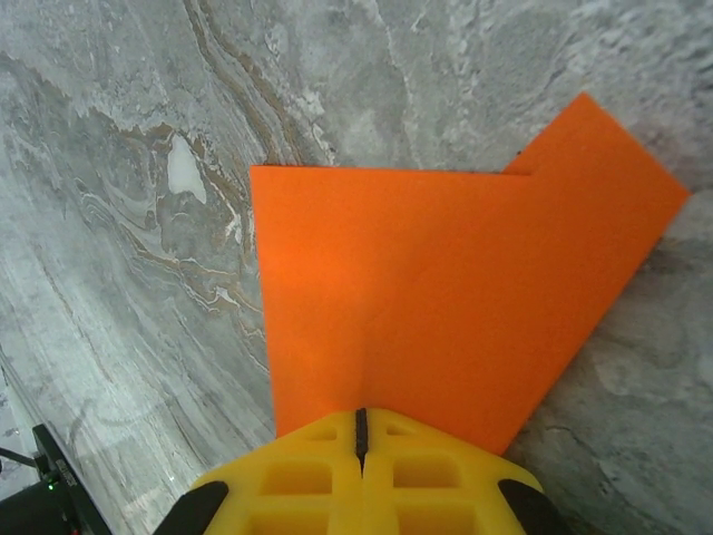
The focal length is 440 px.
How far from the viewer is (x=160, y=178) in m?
0.135

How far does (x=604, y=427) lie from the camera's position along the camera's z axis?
0.061 meters

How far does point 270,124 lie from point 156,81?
52mm

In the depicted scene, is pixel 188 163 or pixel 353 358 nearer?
pixel 353 358

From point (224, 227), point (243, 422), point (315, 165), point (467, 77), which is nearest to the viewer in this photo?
point (467, 77)

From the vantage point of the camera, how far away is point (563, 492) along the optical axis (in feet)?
0.224

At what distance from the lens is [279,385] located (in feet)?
0.368

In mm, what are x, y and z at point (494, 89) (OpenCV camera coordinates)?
(19, -25, 60)

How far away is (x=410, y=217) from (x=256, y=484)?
48 millimetres

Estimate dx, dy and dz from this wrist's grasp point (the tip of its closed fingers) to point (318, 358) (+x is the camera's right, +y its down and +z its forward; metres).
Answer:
(-0.010, -0.015, 0.005)

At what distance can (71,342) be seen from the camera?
0.903ft

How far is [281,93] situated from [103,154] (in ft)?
0.358

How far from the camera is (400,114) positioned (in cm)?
7.1

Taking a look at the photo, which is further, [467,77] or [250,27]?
[250,27]

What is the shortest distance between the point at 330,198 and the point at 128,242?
0.117 m

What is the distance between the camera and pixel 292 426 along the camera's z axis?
112mm

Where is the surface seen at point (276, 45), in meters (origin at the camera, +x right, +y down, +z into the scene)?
(-0.016, -0.045, 0.086)

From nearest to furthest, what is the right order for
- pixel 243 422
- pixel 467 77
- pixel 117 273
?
pixel 467 77 → pixel 243 422 → pixel 117 273

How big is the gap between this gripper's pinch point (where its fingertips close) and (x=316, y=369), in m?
0.017

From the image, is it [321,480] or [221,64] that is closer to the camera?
[321,480]

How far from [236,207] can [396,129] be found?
5.4 cm

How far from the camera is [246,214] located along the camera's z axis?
0.108 meters

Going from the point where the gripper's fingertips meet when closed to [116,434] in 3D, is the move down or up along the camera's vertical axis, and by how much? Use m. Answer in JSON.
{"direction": "down", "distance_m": 0.063}

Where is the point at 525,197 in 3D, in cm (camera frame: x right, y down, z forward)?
(2.3, -1.0, 6.0)

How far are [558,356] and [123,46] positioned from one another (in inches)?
5.70

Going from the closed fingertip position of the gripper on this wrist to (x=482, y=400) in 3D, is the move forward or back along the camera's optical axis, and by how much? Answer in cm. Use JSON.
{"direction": "back", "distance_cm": 2.0}

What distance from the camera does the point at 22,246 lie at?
0.306m
